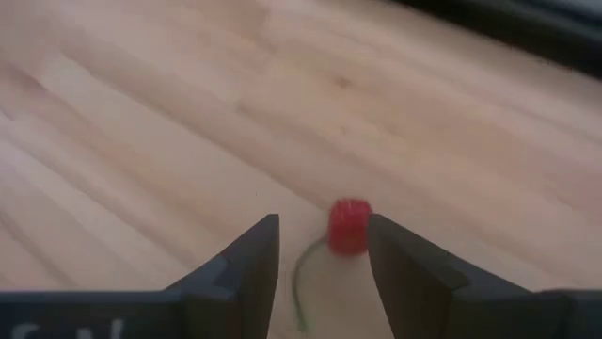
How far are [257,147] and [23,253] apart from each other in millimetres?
127

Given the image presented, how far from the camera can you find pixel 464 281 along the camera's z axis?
0.199 ft

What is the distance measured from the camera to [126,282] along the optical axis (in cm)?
14.0

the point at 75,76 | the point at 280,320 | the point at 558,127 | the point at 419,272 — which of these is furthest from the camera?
the point at 75,76

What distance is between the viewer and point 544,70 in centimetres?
16.2

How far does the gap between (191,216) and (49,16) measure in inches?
7.29

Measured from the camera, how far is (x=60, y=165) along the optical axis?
16.5 centimetres

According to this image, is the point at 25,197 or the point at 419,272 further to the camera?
the point at 25,197

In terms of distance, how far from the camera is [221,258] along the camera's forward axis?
7.0cm

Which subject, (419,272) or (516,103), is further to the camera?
(516,103)

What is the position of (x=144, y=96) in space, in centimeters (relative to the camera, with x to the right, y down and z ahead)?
(-9.0, -4.4, 17.7)

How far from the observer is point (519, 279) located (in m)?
0.127

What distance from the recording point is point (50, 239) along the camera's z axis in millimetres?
151

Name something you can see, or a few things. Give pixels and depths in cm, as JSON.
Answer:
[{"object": "green stem", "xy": [296, 282], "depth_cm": 13.4}]

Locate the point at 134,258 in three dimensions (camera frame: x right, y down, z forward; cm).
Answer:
(-7.8, 4.1, 14.4)

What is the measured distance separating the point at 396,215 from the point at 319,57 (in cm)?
9.9

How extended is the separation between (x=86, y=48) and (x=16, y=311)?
215 millimetres

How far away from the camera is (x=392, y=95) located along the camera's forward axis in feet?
0.539
